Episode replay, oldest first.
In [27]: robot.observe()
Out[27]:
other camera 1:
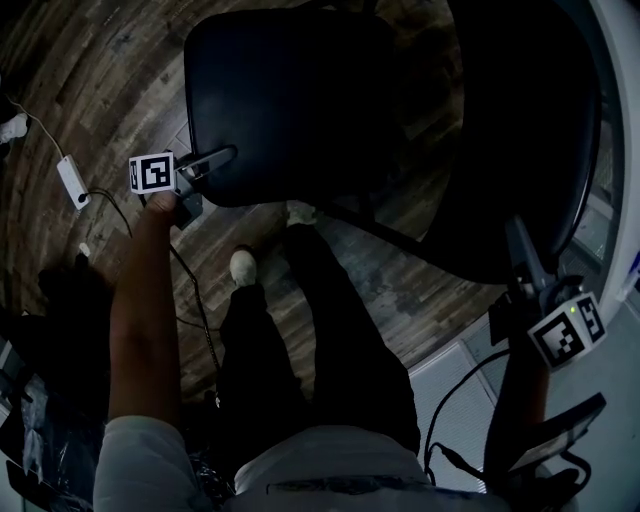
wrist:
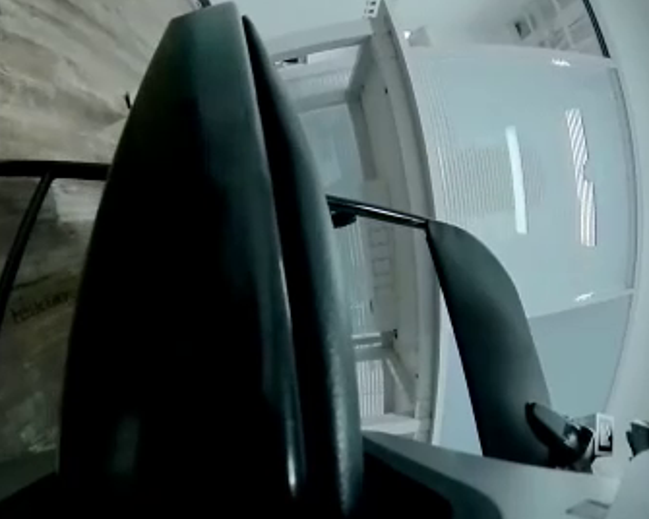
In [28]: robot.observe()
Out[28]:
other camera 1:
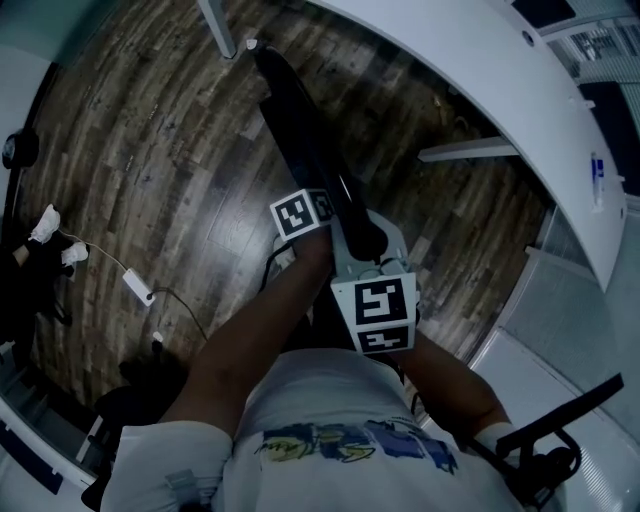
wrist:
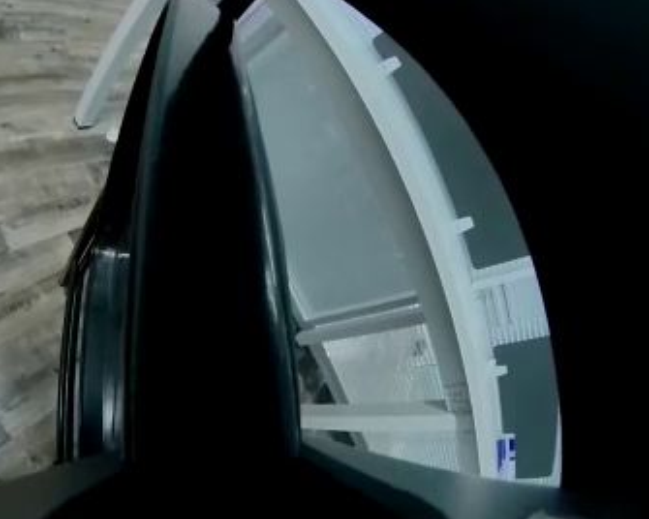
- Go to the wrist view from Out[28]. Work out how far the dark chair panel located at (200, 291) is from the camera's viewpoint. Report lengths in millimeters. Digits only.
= 79
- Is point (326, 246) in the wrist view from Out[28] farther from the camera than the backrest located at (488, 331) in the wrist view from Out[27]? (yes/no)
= yes
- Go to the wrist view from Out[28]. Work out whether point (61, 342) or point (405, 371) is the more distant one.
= point (405, 371)
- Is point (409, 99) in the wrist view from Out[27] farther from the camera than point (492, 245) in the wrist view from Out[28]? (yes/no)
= no
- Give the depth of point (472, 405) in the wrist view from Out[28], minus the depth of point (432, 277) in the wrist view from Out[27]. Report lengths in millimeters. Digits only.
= -251
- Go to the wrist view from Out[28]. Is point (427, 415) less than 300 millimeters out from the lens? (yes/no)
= no
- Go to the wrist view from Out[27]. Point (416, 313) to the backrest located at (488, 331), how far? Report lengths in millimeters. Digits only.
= 390
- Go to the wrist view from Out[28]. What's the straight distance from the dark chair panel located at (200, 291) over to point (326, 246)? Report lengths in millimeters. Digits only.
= 1117
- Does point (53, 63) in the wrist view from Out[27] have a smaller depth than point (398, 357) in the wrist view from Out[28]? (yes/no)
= yes
